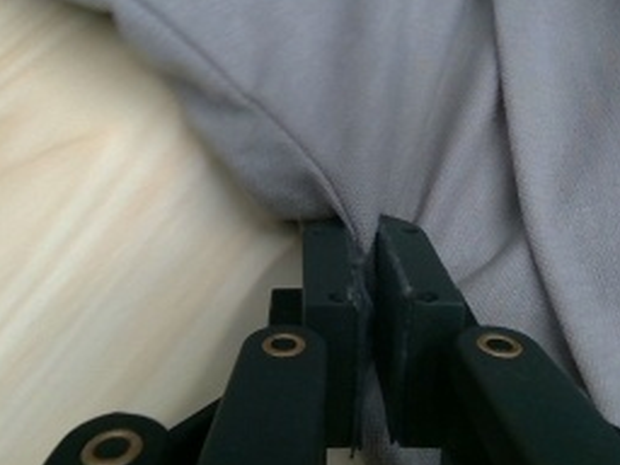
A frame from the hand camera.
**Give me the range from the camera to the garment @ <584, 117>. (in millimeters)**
The depth is 129 millimeters.

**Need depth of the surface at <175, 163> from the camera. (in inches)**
5 inches, roughly.

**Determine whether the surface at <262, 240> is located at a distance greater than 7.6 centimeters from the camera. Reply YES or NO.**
YES

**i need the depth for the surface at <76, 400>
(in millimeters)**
Close to 108 millimeters.

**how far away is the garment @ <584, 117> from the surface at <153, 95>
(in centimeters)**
10 centimeters

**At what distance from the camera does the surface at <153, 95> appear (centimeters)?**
About 12 centimeters from the camera.

